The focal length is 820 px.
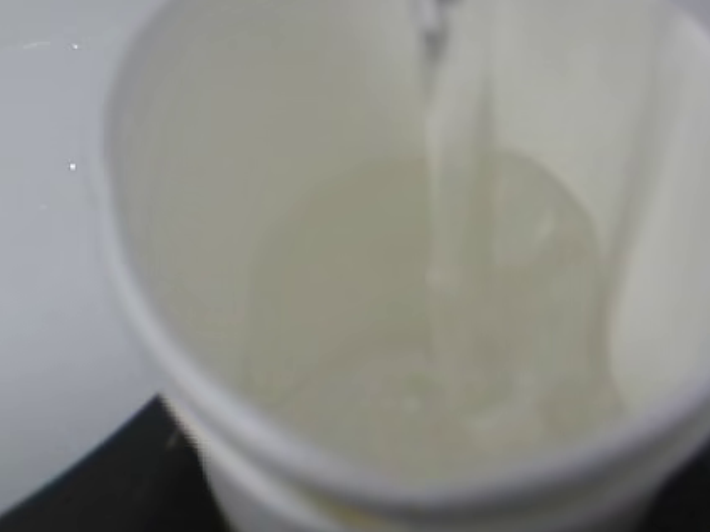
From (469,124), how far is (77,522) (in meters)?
0.074

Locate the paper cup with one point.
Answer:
(442, 255)

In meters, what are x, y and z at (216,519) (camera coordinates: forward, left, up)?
(0.099, 0.016, -0.029)

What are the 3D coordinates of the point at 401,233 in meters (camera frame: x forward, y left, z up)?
(0.135, -0.008, 0.005)

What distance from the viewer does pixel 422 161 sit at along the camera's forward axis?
0.420 ft

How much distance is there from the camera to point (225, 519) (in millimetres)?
102

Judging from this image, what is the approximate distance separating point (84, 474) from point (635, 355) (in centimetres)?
6.7

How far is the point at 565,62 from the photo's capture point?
10.9 centimetres

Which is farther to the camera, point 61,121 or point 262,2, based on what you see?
point 61,121

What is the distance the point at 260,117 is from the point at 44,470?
0.130 meters

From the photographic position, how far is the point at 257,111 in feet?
0.351

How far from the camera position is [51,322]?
227 millimetres

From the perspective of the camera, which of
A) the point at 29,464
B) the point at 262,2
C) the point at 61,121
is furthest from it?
the point at 61,121

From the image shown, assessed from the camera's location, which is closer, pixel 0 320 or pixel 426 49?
pixel 426 49

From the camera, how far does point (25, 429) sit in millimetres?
211

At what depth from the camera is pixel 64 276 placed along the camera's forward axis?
235mm

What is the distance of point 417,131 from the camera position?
124 mm
